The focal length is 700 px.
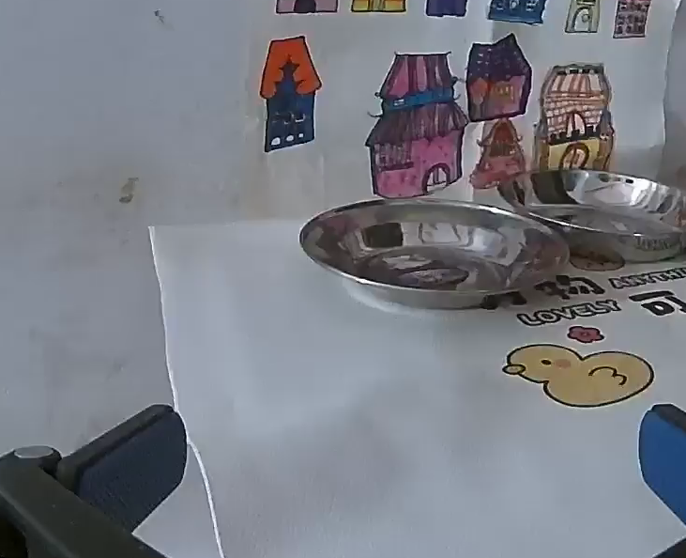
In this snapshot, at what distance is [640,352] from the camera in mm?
333

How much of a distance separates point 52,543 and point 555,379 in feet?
0.896

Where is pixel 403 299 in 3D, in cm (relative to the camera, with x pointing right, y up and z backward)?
(3.3, -1.1, -37.7)

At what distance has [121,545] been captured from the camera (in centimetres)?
7.3

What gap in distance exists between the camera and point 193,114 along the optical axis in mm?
473

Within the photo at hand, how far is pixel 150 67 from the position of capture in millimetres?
452

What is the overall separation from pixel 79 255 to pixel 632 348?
373 millimetres

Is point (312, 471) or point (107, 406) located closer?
point (312, 471)

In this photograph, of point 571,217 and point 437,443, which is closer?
point 437,443

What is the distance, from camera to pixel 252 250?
45.6cm

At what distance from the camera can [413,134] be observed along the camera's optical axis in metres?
0.523

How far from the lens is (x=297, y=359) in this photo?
331 mm

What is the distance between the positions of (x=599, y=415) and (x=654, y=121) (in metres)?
0.397

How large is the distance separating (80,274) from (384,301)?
24.0 cm

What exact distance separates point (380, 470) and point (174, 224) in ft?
0.965

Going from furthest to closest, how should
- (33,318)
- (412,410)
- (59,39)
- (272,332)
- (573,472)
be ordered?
(33,318), (59,39), (272,332), (412,410), (573,472)

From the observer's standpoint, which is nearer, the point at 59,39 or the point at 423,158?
the point at 59,39

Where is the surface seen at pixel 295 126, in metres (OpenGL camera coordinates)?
(-0.035, 0.109, -0.497)

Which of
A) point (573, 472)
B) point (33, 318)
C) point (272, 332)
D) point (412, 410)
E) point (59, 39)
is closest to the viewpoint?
point (573, 472)

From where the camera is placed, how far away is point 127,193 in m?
0.480

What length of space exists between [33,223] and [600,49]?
471mm

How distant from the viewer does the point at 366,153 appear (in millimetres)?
520

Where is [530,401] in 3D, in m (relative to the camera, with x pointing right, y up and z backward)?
(0.081, -0.054, -0.296)
